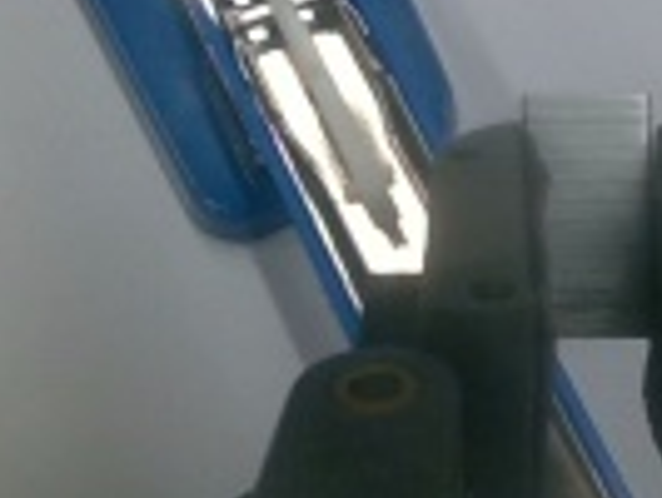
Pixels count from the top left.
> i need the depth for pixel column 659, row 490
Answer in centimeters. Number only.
18
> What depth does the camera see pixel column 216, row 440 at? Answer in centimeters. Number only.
18
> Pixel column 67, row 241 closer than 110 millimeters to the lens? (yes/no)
no
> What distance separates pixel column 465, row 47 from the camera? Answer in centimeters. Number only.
20
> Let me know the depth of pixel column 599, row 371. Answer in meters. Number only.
0.18
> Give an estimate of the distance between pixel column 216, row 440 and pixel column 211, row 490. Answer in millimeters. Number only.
8
